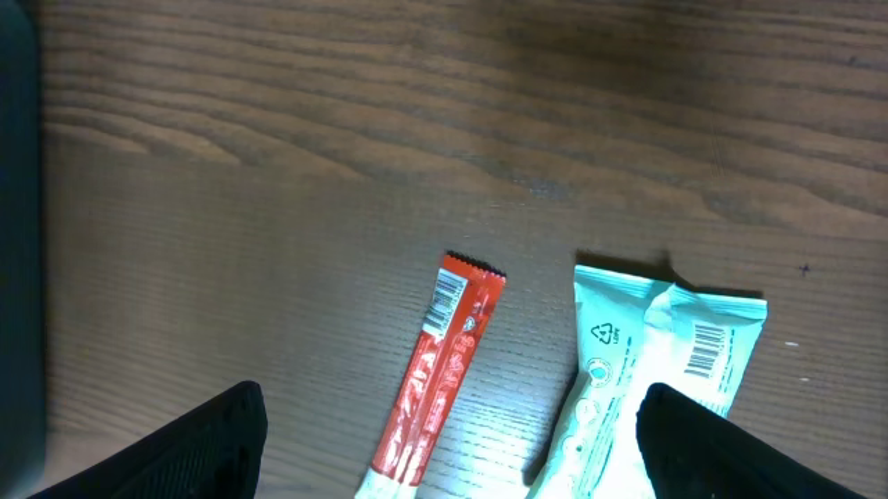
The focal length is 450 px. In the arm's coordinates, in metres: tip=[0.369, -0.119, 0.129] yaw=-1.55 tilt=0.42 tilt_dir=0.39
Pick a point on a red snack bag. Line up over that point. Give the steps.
Red snack bag: pixel (469, 283)
Going straight down, the gripper lands at: (487, 299)
Gap right in the picture ≈ -0.009 m
Gap up in the picture ≈ 0.008 m
Picture right, in the arm's axes = (cos(yaw), sin(yaw)) = (cos(-1.55), sin(-1.55)) = (0.021, -1.000)
Picture up, in the arm's axes = (-sin(yaw), cos(yaw)) = (1.000, 0.021)
Move = gap right · picture right + gap up · picture up = -0.009 · (0.021, -1.000) + 0.008 · (1.000, 0.021) = (0.008, 0.009) m
Target = tip + move = (0.369, -0.119) + (0.008, 0.009) = (0.377, -0.110) m
Distance to move = √(0.008² + 0.009²) = 0.012 m
Lined up already (within 0.02 m)? 0.012 < 0.02, so yes
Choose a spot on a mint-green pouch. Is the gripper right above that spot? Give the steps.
Mint-green pouch: pixel (668, 334)
Going straight down, the gripper lands at: (487, 299)
Gap right in the picture ≈ 0.080 m
Gap up in the picture ≈ -0.010 m
Picture right, in the arm's axes = (cos(yaw), sin(yaw)) = (cos(-1.55), sin(-1.55)) = (0.021, -1.000)
Picture up, in the arm's axes = (-sin(yaw), cos(yaw)) = (1.000, 0.021)
Move = gap right · picture right + gap up · picture up = 0.080 · (0.021, -1.000) + (-0.010) · (1.000, 0.021) = (-0.008, -0.080) m
Target = tip + move = (0.369, -0.119) + (-0.008, -0.080) = (0.361, -0.199) m
Distance to move = √((-0.008)² + (-0.080)²) = 0.080 m
Lined up (within 0.02 m)? 0.080 ≥ 0.02, so no
